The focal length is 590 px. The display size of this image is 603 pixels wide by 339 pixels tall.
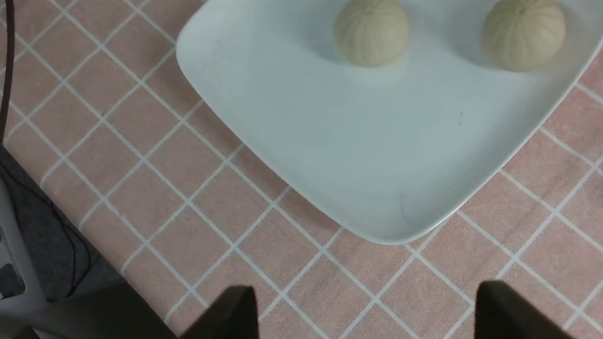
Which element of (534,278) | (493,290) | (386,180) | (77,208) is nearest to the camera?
(493,290)

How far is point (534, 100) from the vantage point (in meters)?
0.391

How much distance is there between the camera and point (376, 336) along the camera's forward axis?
37.4 centimetres

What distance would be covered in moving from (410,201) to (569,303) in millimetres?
117

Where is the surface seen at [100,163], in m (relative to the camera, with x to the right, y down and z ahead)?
(-0.148, -0.005, 0.450)

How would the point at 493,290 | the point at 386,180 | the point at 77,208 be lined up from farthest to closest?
the point at 77,208 > the point at 386,180 > the point at 493,290

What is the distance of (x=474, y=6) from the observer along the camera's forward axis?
16.60 inches

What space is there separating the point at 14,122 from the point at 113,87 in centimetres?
8.3

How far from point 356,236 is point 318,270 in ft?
0.111

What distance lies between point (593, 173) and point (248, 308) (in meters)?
0.335

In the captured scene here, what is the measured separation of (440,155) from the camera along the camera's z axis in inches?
15.60

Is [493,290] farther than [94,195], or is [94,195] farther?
[94,195]

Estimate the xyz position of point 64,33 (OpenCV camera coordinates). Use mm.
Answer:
(-189, -109, 492)

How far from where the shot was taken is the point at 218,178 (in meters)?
0.427

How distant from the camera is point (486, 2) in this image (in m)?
0.420

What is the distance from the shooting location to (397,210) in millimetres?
390

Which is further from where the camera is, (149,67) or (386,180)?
(149,67)

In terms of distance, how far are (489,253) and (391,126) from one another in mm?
108

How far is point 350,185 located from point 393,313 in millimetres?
90

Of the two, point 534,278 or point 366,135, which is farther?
point 366,135

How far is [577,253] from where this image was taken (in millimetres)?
364

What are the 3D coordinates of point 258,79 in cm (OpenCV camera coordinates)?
(-3.1, -6.7, 44.0)

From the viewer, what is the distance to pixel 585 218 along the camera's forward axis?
1.211 feet
